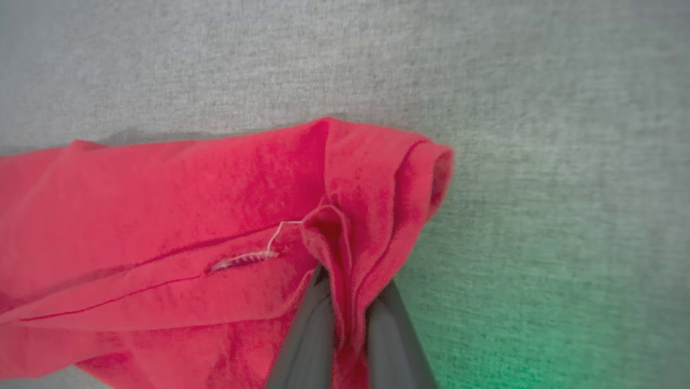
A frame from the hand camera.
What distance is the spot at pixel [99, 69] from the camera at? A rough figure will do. Maybe 15 cm.
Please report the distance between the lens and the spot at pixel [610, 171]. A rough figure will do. Looks like 7 cm.
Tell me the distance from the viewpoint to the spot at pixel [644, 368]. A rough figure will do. Close to 7 cm.
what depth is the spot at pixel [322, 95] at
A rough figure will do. Close to 10 cm.
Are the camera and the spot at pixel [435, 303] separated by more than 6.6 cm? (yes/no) yes
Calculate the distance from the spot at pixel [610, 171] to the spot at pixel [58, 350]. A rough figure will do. I get 25 cm.
